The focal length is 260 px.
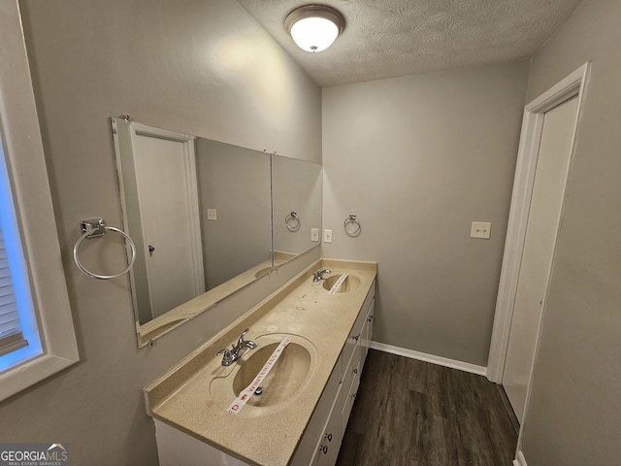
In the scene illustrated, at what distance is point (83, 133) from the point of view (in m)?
0.67

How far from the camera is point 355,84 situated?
6.83 feet

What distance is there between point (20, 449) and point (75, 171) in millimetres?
684

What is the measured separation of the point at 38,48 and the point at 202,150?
1.71 ft

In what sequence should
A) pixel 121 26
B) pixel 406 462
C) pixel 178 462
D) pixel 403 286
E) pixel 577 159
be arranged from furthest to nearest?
pixel 403 286
pixel 406 462
pixel 577 159
pixel 178 462
pixel 121 26

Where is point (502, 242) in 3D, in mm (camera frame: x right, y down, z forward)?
(1432, 69, 1907)

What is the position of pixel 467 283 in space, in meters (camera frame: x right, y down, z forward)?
(1.26, 0.41, 2.05)

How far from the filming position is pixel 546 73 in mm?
1461

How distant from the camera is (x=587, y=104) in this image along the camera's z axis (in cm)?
106

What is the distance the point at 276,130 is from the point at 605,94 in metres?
1.47

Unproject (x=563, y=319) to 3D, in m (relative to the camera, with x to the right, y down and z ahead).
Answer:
(1.13, 0.39, 1.14)

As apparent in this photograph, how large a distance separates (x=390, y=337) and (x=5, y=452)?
92.0 inches

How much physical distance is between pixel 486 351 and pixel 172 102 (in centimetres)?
269

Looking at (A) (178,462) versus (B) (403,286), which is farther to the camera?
(B) (403,286)

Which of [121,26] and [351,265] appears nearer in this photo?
[121,26]

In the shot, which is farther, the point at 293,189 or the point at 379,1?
the point at 293,189

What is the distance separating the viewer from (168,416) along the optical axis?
86 centimetres

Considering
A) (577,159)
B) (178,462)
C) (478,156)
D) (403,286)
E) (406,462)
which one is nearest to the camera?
(178,462)

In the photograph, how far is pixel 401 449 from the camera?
153 cm

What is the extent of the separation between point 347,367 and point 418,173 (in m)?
1.51

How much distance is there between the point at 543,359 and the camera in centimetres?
127

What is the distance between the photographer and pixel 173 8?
88 cm

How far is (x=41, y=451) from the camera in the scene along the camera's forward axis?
0.64 metres
